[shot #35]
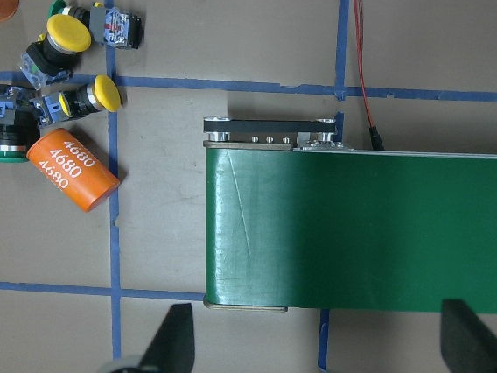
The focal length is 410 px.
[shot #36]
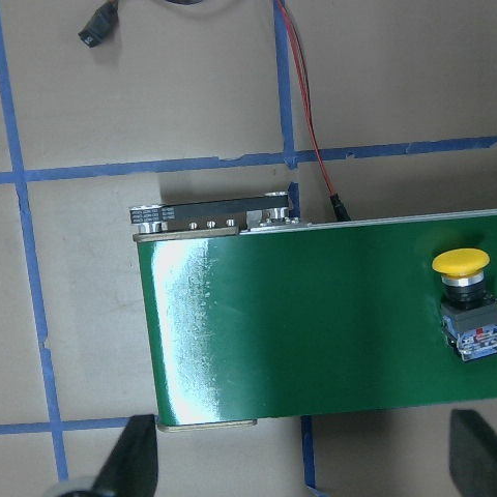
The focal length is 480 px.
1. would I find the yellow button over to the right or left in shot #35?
Left.
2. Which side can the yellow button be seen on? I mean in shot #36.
Right.
